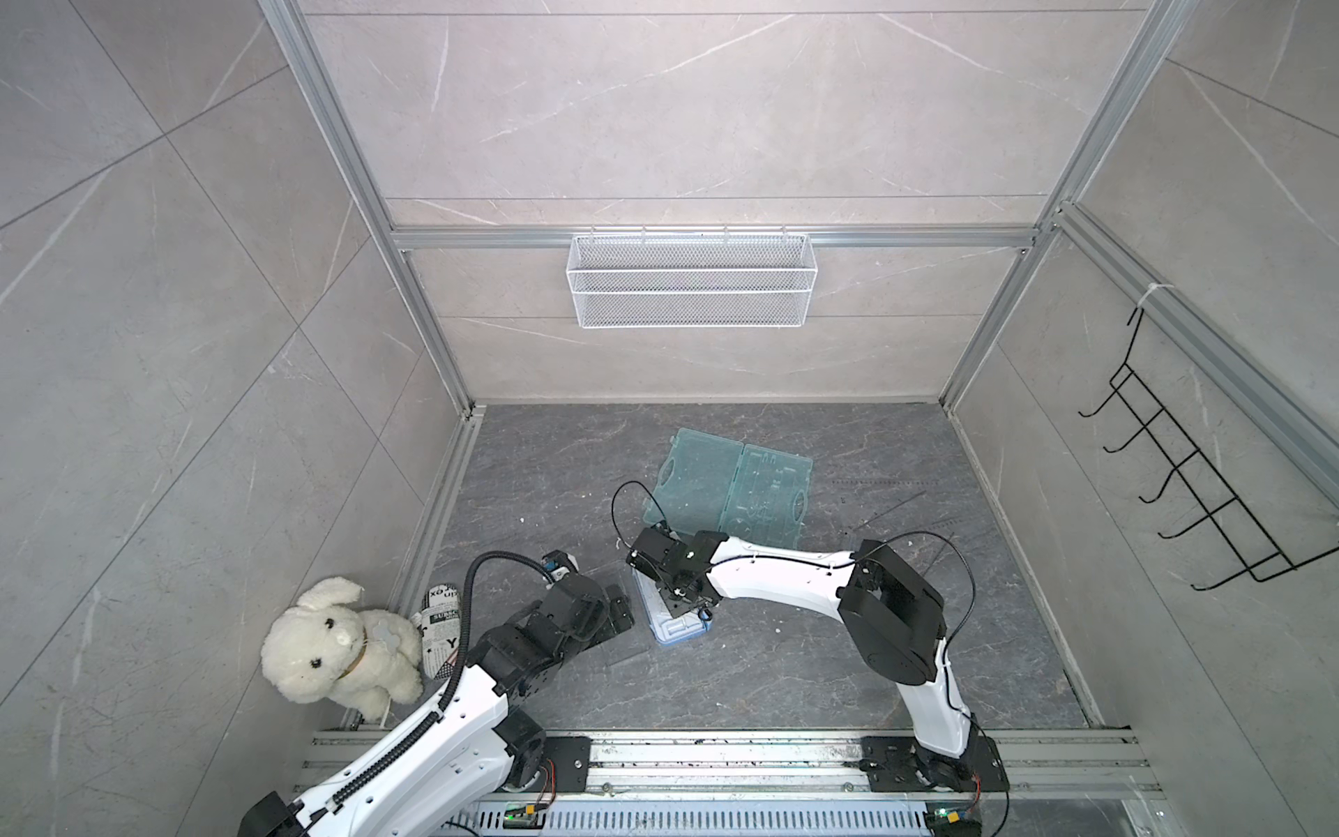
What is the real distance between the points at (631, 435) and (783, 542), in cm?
42.2
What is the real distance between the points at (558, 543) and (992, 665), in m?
0.792
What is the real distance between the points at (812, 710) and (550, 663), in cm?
44.7
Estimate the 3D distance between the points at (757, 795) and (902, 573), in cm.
43.6
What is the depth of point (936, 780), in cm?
66.0
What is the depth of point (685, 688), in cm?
82.6
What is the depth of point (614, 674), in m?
0.837
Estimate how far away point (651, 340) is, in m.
1.138
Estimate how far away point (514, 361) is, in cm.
118.1
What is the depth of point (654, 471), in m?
1.098
